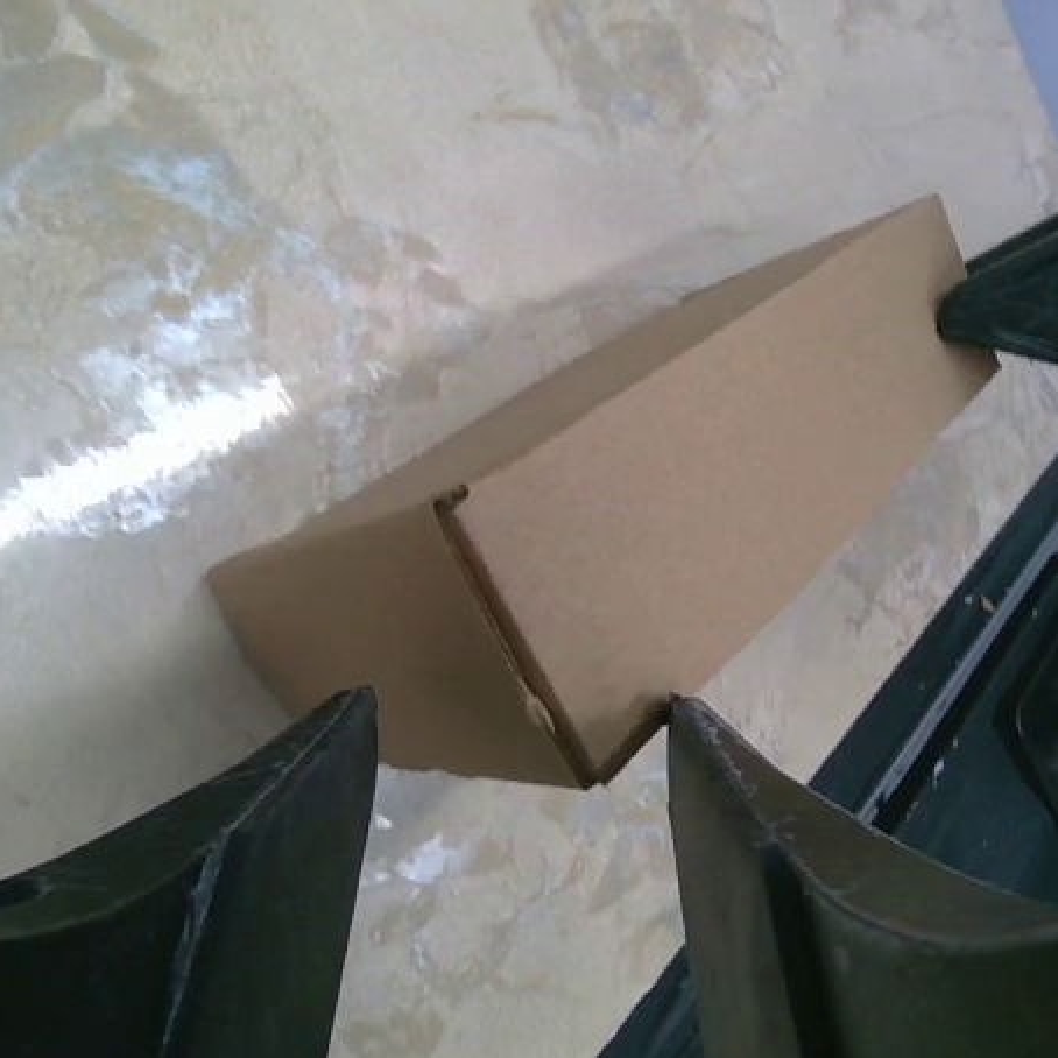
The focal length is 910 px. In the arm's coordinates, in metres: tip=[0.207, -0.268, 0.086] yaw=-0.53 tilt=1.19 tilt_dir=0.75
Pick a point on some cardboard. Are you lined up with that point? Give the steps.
Cardboard: at (567, 565)
Spot straight below the gripper: (519, 716)
Offset right in the image ≈ -0.004 m
Offset up in the image ≈ 0.021 m
Image right, in the arm's axes = (cos(yaw), sin(yaw)) = (cos(-0.53), sin(-0.53)) = (0.863, -0.506)
Image up, in the arm's axes = (-sin(yaw), cos(yaw)) = (0.506, 0.863)
Move = offset right · image right + offset up · image up = -0.004 · (0.863, -0.506) + 0.021 · (0.506, 0.863) = (0.007, 0.020) m
Goal = tip + move = (0.207, -0.268) + (0.007, 0.020) = (0.214, -0.248) m
Distance to move = √(0.007² + 0.020²) = 0.021 m
Lined up (within 0.02 m)? 0.021 ≥ 0.02, so no
